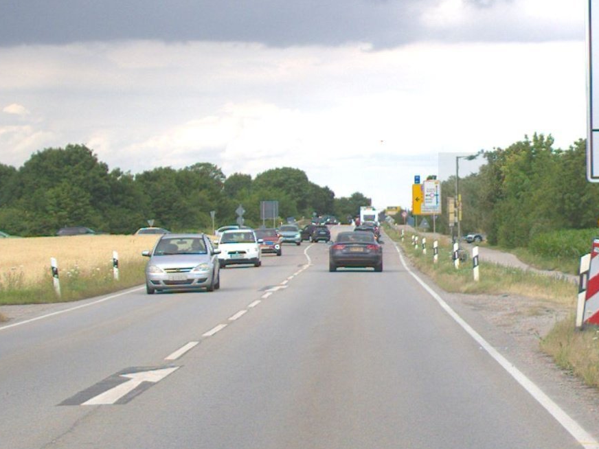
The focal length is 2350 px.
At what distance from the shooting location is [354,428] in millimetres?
17075

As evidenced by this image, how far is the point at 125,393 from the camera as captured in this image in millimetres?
20236

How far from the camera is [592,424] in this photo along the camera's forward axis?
57.1ft

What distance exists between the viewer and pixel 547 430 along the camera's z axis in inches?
670

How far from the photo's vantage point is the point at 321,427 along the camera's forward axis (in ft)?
56.0

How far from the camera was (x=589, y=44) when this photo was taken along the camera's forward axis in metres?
27.7
